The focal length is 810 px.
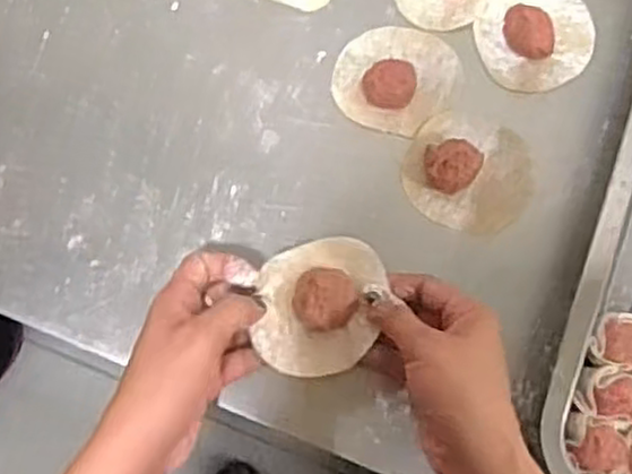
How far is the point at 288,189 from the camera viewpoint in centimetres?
52.5

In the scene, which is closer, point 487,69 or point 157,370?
point 157,370

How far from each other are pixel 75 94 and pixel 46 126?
0.091 feet

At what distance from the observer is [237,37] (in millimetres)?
543

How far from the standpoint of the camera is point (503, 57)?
540mm

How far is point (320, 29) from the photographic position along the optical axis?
545 millimetres

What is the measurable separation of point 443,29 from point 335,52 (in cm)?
7.7

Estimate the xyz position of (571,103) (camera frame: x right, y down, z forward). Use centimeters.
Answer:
(17.4, -9.1, 53.6)

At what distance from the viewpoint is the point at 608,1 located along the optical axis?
550mm

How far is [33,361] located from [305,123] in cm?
90.6

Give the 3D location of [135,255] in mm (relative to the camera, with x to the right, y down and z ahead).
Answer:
(-113, 10, 518)

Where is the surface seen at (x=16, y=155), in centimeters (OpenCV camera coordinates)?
(-19.6, -5.5, 53.3)

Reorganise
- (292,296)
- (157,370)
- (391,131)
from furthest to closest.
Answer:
(391,131) → (292,296) → (157,370)

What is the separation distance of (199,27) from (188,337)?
233 millimetres

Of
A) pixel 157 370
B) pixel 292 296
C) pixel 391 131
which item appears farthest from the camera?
pixel 391 131

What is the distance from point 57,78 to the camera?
21.35 inches

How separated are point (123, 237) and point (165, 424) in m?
0.153

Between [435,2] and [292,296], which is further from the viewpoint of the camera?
[435,2]

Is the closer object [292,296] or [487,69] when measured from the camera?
[292,296]

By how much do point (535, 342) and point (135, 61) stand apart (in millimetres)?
321

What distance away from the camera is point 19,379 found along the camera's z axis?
1.282 metres

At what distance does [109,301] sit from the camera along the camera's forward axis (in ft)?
1.685

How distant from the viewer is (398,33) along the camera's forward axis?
0.544 meters
